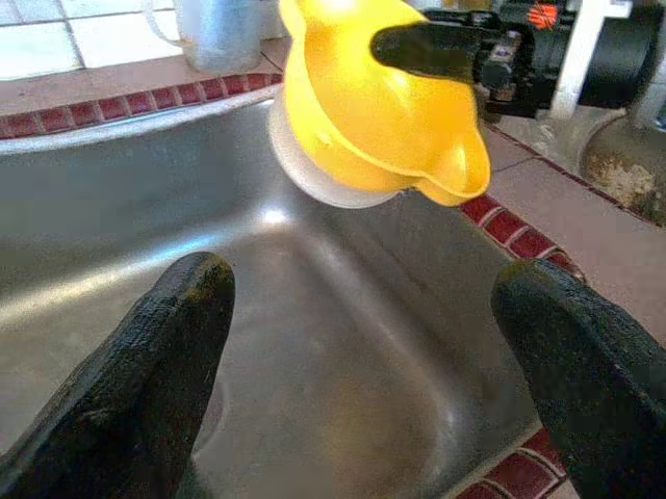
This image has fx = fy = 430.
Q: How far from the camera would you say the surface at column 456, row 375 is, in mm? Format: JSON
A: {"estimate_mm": 301}
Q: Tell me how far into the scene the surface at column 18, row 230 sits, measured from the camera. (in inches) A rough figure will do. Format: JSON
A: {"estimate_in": 12}
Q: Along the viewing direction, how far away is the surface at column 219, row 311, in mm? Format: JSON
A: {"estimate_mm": 90}
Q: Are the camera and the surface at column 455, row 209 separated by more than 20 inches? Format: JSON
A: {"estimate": false}
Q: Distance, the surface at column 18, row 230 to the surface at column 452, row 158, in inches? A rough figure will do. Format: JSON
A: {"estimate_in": 12}
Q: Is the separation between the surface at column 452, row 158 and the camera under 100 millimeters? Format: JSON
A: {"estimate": false}
